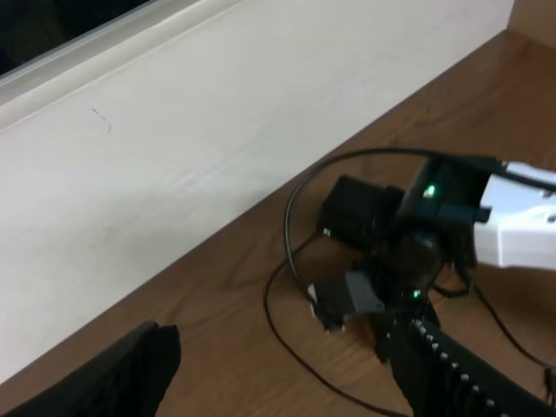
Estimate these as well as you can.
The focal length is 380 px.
Straight-line distance, the surface at (445,61) to the surface at (127,241)? A rough figure will do. Reply in plain English.
Around 755 millimeters.

Can you tell how far the surface at (519,16) is from the camera? A rough figure will do. Reply in plain English.
Close to 859 millimeters.

Please identify which of the surface at (445,61) and the surface at (127,241) is nearest the camera. Reply in plain English.
I'd say the surface at (127,241).

camera to the surface at (66,93) longer than camera to the surface at (246,226)? (yes/no)
no

From the camera, how far is the surface at (535,136)? A rough figure will do. Reply in plain English.
Looks like 701 millimeters.

